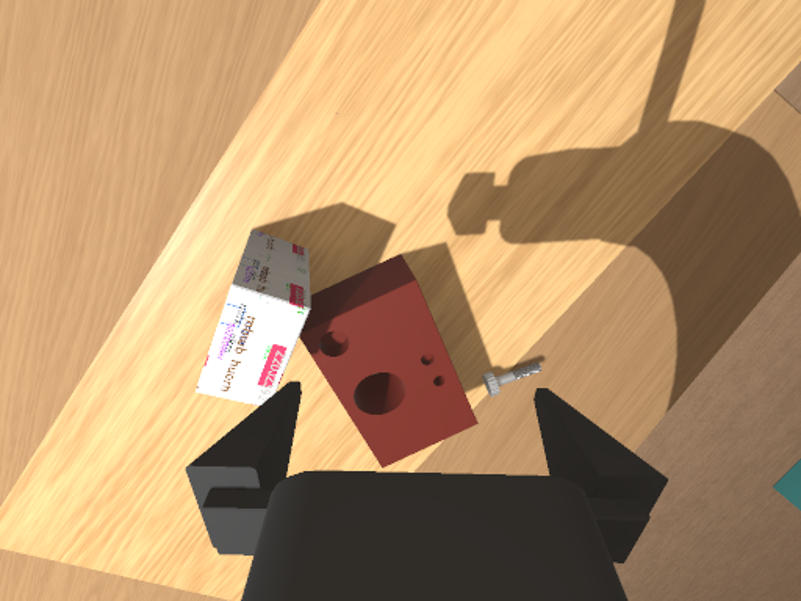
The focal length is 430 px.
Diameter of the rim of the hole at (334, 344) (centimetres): 2 cm
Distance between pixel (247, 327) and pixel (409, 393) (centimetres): 13 cm
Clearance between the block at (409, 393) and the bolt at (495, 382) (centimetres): 2 cm
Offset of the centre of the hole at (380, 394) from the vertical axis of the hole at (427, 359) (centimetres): 4 cm
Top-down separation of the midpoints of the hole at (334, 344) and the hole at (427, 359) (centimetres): 6 cm
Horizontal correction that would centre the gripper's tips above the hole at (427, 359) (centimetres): 7 cm
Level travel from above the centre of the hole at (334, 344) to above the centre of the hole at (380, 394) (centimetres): 5 cm
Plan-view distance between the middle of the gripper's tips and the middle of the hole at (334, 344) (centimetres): 5 cm
